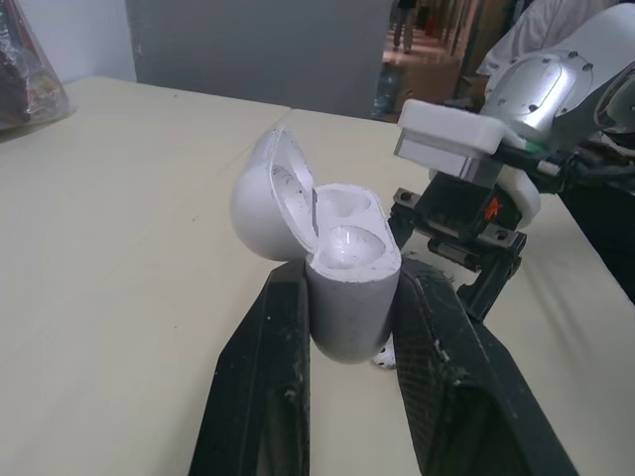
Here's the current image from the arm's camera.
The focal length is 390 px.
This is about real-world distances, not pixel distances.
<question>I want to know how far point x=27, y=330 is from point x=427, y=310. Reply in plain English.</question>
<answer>25.2 centimetres</answer>
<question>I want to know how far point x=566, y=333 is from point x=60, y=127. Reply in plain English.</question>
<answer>58.7 centimetres</answer>
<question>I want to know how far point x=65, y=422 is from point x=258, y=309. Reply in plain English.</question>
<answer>17.6 centimetres</answer>
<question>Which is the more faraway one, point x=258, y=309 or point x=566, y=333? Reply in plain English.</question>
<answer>Point x=566, y=333.</answer>
